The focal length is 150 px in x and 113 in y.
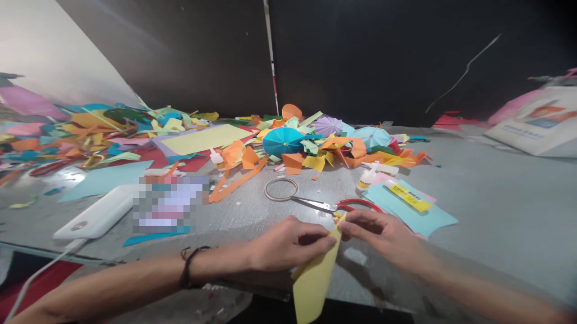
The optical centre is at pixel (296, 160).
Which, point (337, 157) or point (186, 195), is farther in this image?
point (337, 157)

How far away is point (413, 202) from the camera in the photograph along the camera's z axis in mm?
327

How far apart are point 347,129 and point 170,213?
66.6cm

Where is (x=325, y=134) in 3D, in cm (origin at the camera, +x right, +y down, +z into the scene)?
(11.3, -13.3, 55.9)

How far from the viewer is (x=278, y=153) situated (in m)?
0.467

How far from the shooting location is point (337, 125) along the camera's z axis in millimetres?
569

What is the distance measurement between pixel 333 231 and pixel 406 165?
0.408 m

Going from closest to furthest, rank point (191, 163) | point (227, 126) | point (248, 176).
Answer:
point (248, 176) < point (191, 163) < point (227, 126)

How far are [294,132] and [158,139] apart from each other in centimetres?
57.0

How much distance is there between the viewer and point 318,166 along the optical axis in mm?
441

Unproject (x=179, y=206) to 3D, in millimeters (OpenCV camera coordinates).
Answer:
(-266, 141, 336)

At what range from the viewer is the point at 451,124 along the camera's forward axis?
2.614 ft

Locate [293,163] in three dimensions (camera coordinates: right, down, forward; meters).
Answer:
(-0.008, 0.013, 0.447)

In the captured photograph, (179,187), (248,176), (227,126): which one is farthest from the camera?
(227,126)

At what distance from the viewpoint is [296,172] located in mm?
436

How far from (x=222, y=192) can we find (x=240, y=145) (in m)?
0.179

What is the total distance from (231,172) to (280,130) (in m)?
0.229

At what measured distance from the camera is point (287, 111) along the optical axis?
69.7 centimetres

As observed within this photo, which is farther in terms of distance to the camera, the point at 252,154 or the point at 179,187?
the point at 252,154

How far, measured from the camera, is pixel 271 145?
0.460 meters

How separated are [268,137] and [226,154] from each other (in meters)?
0.138

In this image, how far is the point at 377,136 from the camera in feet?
1.720
